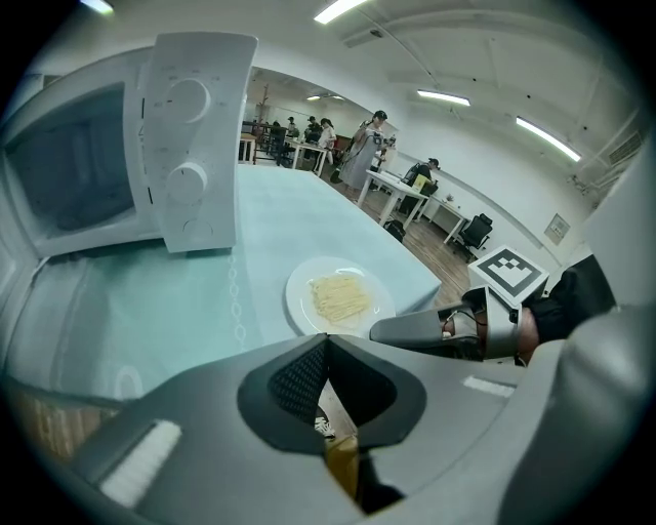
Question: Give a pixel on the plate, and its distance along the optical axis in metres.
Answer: (338, 296), 0.2 meters

